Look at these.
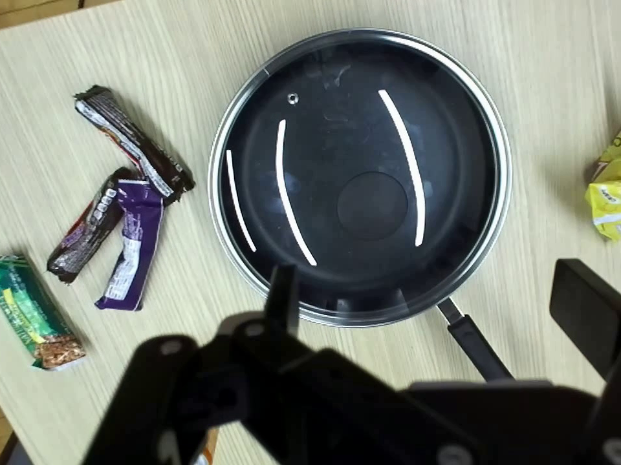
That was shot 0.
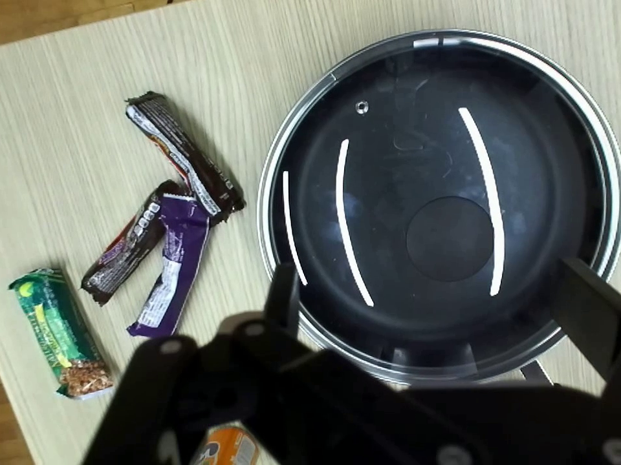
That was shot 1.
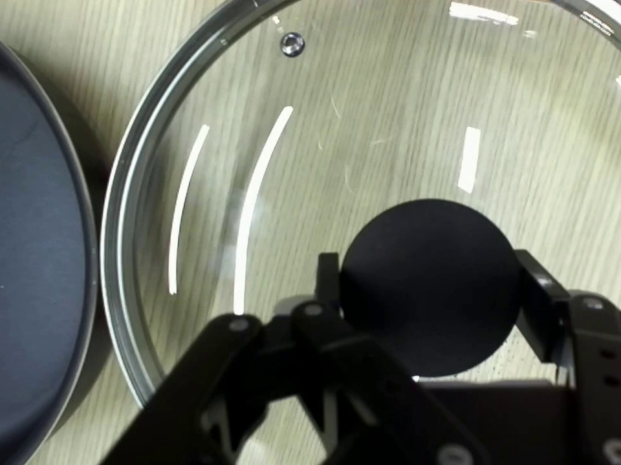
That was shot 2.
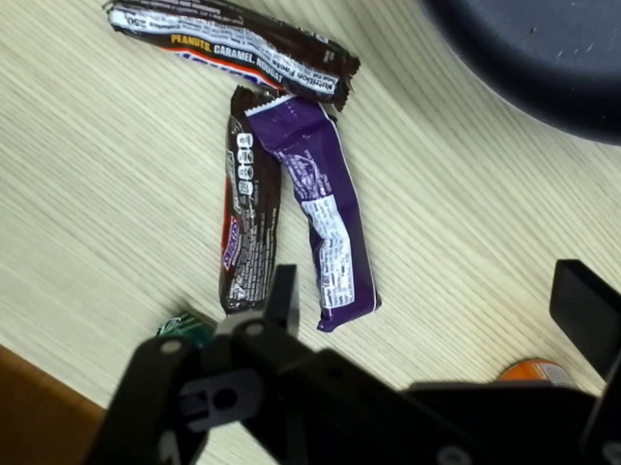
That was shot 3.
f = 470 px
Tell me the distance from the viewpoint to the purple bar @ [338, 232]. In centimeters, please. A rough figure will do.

approx. 26 cm

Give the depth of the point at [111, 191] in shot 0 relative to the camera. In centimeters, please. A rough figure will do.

approx. 46 cm

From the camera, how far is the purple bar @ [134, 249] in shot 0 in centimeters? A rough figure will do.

approx. 48 cm

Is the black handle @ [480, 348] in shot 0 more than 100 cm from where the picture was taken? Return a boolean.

false

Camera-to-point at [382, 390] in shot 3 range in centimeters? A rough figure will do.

approx. 8 cm

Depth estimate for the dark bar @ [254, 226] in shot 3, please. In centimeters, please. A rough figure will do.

approx. 26 cm

